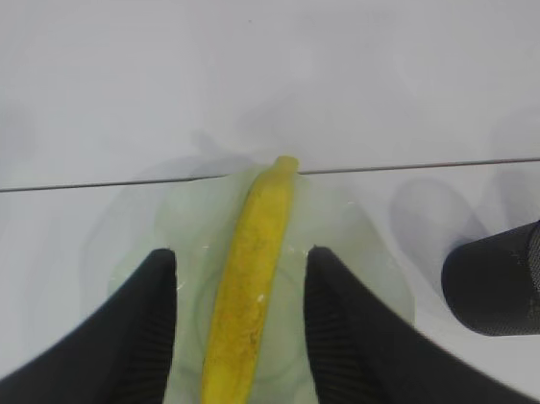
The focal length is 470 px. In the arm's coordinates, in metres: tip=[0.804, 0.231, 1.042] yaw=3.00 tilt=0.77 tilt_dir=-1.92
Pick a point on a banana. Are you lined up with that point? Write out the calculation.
Banana: at (252, 298)
Going straight down, the gripper lands at: (168, 327)
Offset right in the picture ≈ 0.057 m
Offset up in the picture ≈ 0.018 m
Picture right, in the arm's axes = (cos(yaw), sin(yaw)) = (cos(3.00), sin(3.00)) = (-0.990, 0.141)
Picture up, in the arm's axes = (-sin(yaw), cos(yaw)) = (-0.141, -0.990)
Move = offset right × picture right + offset up × picture up = 0.057 × (-0.990, 0.141) + 0.018 × (-0.141, -0.990) = (-0.059, -0.010) m
Target = tip + move = (0.804, 0.231) + (-0.059, -0.010) = (0.745, 0.221) m
Length of the move = √((-0.059)² + (-0.010)²) = 0.060 m
Lined up (within 0.02 m)? 0.060 ≥ 0.02, so no
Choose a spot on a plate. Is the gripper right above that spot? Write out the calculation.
Plate: at (348, 250)
Going straight down, the gripper lands at: (168, 327)
Offset right in the picture ≈ 0.139 m
Offset up in the picture ≈ 0.058 m
Picture right, in the arm's axes = (cos(yaw), sin(yaw)) = (cos(3.00), sin(3.00)) = (-0.990, 0.141)
Picture up, in the arm's axes = (-sin(yaw), cos(yaw)) = (-0.141, -0.990)
Move = offset right × picture right + offset up × picture up = 0.139 × (-0.990, 0.141) + 0.058 × (-0.141, -0.990) = (-0.146, -0.038) m
Target = tip + move = (0.804, 0.231) + (-0.146, -0.038) = (0.658, 0.193) m
Length of the move = √((-0.146)² + (-0.038)²) = 0.151 m
Lined up (within 0.02 m)? 0.151 ≥ 0.02, so no
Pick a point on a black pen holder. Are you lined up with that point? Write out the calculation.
Black pen holder: at (497, 279)
Going straight down, the gripper lands at: (168, 327)
Offset right in the picture ≈ 0.231 m
Offset up in the picture ≈ 0.033 m
Picture right, in the arm's axes = (cos(yaw), sin(yaw)) = (cos(3.00), sin(3.00)) = (-0.990, 0.141)
Picture up, in the arm's axes = (-sin(yaw), cos(yaw)) = (-0.141, -0.990)
Move = offset right × picture right + offset up × picture up = 0.231 × (-0.990, 0.141) + 0.033 × (-0.141, -0.990) = (-0.233, 0.000) m
Target = tip + move = (0.804, 0.231) + (-0.233, 0.000) = (0.571, 0.231) m
Length of the move = √((-0.233)² + 0.000²) = 0.233 m
Lined up (within 0.02 m)? 0.233 ≥ 0.02, so no
